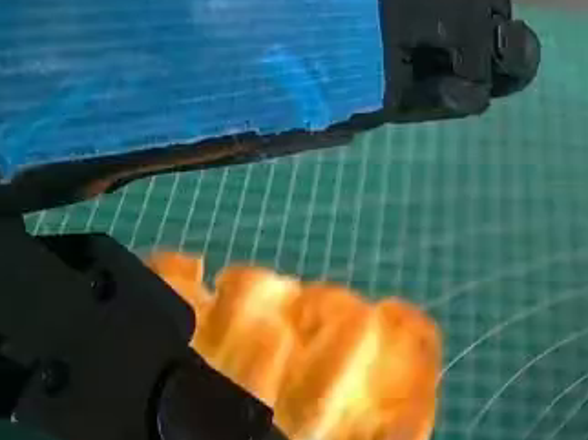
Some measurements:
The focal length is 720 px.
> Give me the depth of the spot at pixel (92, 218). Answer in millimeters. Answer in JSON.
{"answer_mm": 300}
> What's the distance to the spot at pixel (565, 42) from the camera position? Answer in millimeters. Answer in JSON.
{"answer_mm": 346}
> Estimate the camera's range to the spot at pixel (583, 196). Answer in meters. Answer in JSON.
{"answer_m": 0.293}
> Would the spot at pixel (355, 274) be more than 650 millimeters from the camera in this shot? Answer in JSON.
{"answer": false}
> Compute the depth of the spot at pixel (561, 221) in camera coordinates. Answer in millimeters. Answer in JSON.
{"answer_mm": 287}
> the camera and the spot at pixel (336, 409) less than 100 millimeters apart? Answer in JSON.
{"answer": false}
